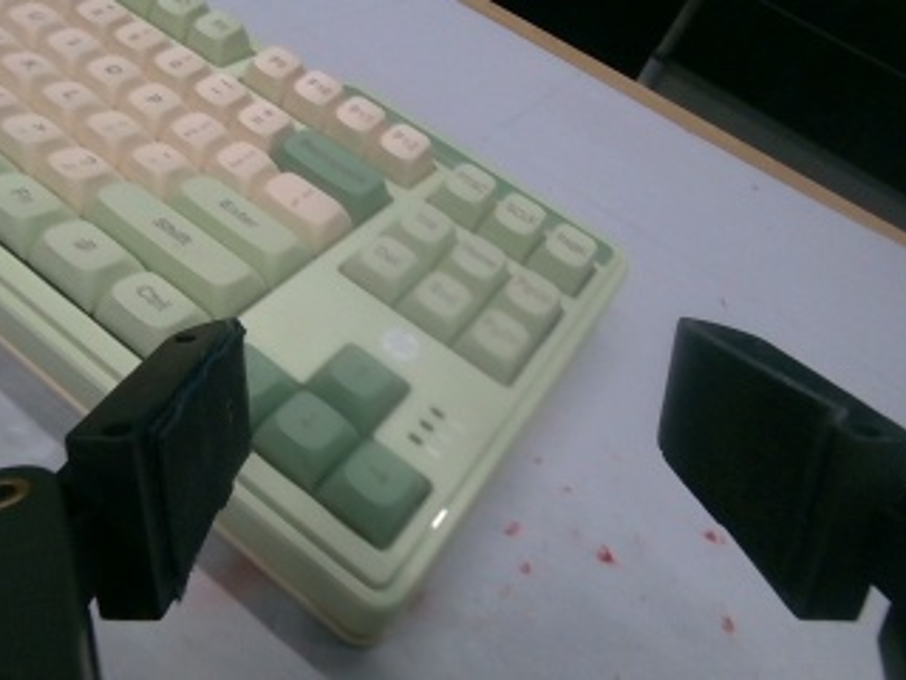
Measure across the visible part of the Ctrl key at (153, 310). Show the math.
True size ≈ 1.6 cm
Opposite edges: (128, 342), (171, 289)
Size in the image = sqrt((171 - 128)^2 + (342 - 289)^2) = 68 px
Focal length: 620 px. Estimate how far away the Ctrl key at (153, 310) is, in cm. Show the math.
Depth = focal length * true size / size in the image = 620 * 1.6 / 68 = 14.6 cm
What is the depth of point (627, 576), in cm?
16.8
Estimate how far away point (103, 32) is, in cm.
20.8
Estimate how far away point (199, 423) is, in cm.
7.8
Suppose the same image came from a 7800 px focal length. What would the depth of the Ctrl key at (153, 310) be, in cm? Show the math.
Depth = focal length * true size / size in the image = 7800 * 1.6 / 68 = 183.5 cm
